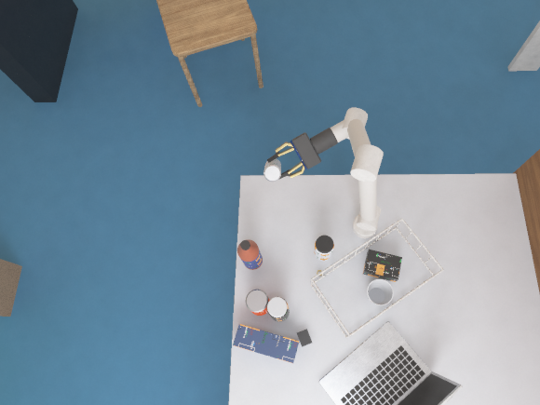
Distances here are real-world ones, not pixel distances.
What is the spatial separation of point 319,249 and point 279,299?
0.690 feet

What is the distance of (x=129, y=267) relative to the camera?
2.177 meters

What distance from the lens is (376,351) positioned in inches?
53.07

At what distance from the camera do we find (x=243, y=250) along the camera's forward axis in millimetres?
1324

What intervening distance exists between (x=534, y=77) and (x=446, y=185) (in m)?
1.403

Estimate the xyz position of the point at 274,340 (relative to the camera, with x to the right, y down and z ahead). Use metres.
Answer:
(0.014, 0.441, 1.327)

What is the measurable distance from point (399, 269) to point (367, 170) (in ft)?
1.712

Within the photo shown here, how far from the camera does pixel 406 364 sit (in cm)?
132.6

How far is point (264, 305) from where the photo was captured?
1333 millimetres

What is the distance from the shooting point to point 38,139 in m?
2.499

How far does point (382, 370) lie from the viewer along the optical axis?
52.23 inches

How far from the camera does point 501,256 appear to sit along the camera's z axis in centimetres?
143.7

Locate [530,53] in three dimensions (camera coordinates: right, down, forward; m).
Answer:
(1.452, -0.830, 2.280)

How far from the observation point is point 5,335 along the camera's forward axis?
6.896ft

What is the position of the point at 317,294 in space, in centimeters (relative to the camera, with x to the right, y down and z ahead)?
(16.3, 32.0, 143.5)

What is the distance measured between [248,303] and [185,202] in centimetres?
107.0

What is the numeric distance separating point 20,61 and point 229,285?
63.32 inches

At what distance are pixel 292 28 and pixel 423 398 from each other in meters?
2.241
